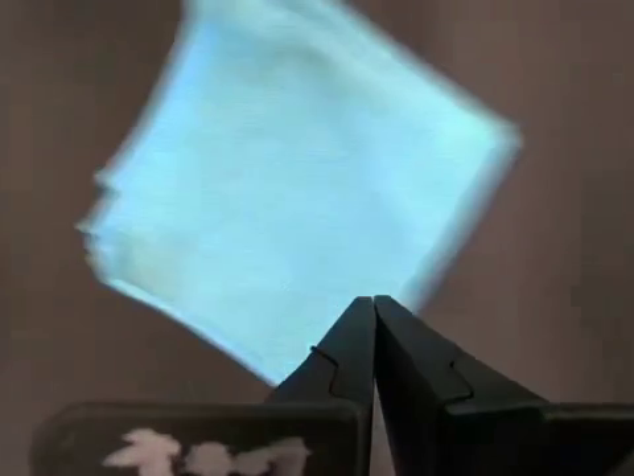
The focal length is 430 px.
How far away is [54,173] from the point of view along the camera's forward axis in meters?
0.21

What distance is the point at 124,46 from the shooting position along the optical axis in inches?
8.28

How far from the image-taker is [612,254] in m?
0.20

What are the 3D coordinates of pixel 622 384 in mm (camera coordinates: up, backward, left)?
(-72, -205, -151)

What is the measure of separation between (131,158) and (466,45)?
17.1 centimetres

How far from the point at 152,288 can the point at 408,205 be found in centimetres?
13.2

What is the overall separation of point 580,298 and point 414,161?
10.5 centimetres

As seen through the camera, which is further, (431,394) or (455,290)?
(455,290)

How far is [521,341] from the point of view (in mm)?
206

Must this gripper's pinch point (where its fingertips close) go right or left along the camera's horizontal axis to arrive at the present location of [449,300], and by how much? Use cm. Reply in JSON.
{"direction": "right", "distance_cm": 5.1}

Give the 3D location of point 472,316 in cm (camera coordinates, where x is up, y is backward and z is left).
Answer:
(-3.8, -20.7, -7.6)

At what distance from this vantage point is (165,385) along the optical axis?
0.21 meters

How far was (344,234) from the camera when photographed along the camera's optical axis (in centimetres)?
20.8

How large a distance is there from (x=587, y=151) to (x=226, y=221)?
0.18 m

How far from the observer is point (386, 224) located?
0.21 m

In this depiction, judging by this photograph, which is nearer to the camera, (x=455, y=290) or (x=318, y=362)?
(x=318, y=362)

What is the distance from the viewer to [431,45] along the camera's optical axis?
0.20 meters

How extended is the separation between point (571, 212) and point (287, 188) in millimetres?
138

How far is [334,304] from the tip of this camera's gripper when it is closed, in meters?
0.10

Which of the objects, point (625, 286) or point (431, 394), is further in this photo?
point (625, 286)

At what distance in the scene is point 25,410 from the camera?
22.0cm

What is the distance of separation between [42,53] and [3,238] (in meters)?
0.09

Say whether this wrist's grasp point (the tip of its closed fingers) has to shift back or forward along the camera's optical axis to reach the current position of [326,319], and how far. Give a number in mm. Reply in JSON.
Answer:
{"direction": "forward", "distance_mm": 101}

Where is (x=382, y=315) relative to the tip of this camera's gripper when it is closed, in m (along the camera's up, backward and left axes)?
(0.003, 0.017, 0.000)

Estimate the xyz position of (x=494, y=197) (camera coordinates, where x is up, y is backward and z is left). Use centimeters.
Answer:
(1.9, -20.5, -8.6)
